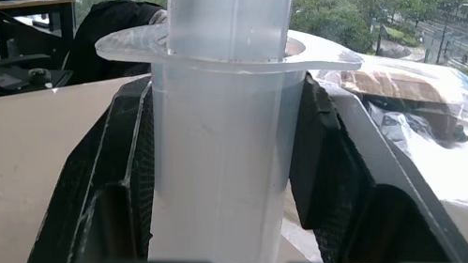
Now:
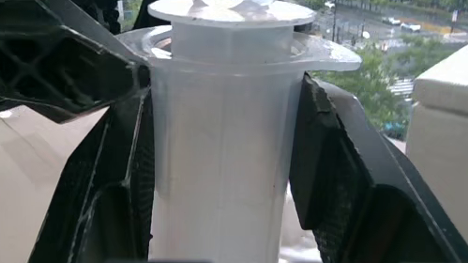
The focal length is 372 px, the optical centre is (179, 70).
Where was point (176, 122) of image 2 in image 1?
moved
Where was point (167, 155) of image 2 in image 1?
moved
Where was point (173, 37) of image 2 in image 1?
moved
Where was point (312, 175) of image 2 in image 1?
on the gripper
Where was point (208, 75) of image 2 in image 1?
moved
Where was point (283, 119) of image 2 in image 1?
moved
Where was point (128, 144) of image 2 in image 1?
on the gripper
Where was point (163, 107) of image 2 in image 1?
moved
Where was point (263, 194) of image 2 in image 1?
moved
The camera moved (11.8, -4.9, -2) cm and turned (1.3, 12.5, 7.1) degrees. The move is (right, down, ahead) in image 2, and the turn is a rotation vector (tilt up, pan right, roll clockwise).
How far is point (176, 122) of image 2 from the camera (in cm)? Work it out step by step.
Same point in image 1: it moved, so can't triangulate
Depth by eye ≈ 8.7 cm
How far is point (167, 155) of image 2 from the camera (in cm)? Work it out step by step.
Same point in image 1: it moved, so can't triangulate
Depth by eye ≈ 9.1 cm
